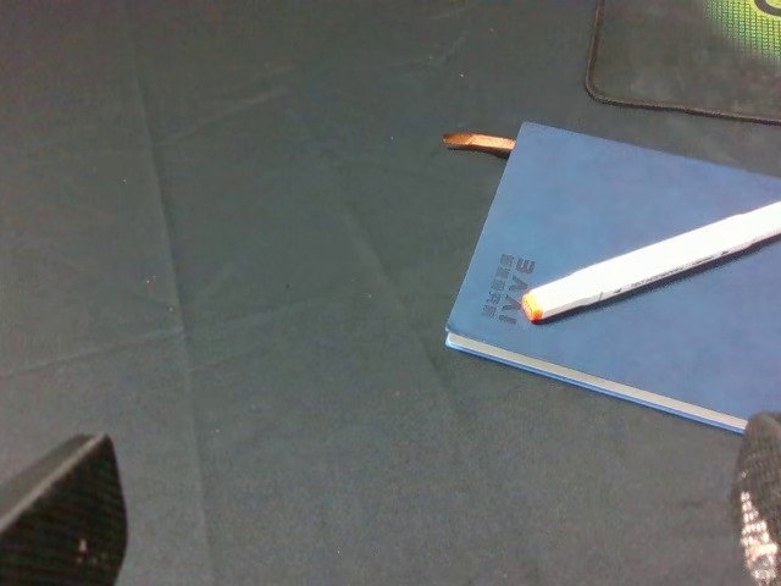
Question: how far is the pen seen at (605,280) away from the gripper tips
(a) 279 mm
(b) 168 mm
Answer: (a)

Question: Gripper needs to go left or right to reach the notebook seen at (687,347)?
(a) right
(b) left
Answer: (a)

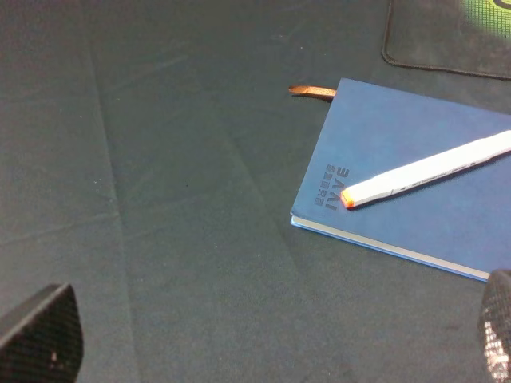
Question: how far is the notebook seen at (449,225) away from the gripper tips
(a) 135 mm
(b) 287 mm
Answer: (b)

